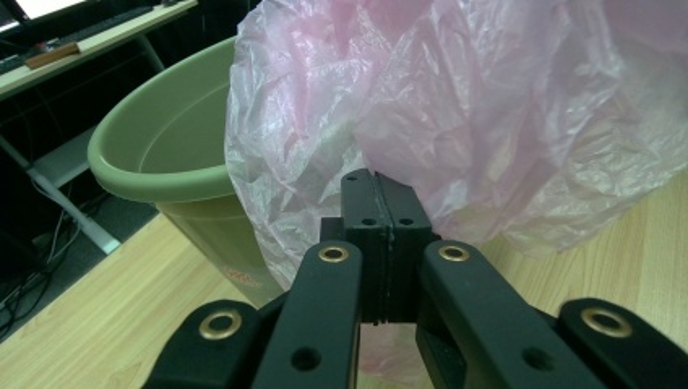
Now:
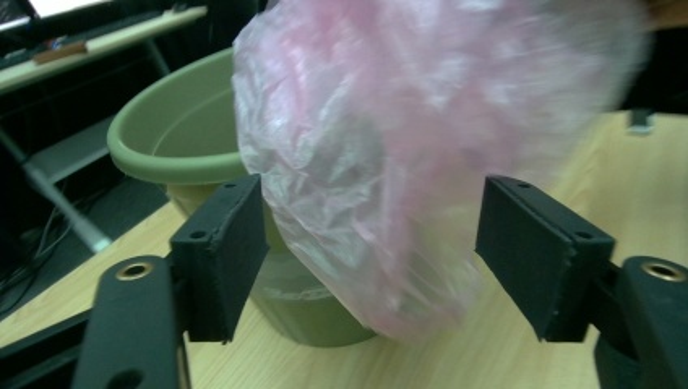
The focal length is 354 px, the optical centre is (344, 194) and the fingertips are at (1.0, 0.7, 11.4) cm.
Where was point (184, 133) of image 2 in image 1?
[173, 141]
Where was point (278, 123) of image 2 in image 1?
[271, 128]
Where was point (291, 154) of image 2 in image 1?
[280, 165]
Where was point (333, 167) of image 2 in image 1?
[328, 184]
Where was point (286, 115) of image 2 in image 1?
[282, 119]
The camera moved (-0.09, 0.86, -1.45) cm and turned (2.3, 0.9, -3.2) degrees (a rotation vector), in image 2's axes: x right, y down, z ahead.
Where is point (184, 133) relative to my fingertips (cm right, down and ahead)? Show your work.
Match in image 1: (173, 141)
Lens distortion: small, but the point shifts too little to triangulate reliably
Estimated depth ~ 28.0 cm
Right of the camera ~ -12.8 cm
Down from the camera ~ -4.9 cm
From the fingertips = (right, down, depth) - fingertips = (-12.8, -4.9, 28.0) - (1.0, 0.7, 11.4) = (-13.8, -5.6, 16.6) cm
Between the fingers? no
